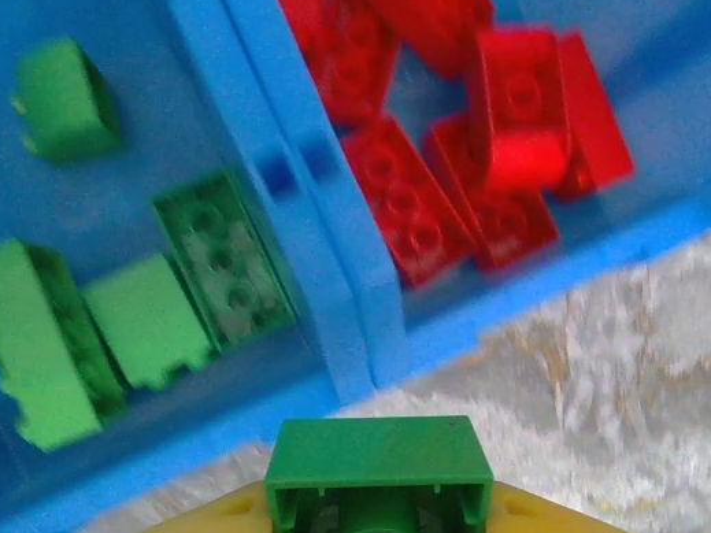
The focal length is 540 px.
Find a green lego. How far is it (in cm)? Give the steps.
Position in the image: (378, 502)
Endpoints: (274, 529), (484, 529)
Size in the image = 484 - 274 = 210 px
True size ≈ 2.9 cm
Distance from the camera = focal length * true size / size in the image = 540 * 2.9 / 210 = 7.5 cm
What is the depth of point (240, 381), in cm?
21.9
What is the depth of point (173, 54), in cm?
22.4
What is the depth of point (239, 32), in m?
0.122
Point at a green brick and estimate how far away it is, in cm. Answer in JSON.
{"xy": [15, 296], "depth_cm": 16.5}
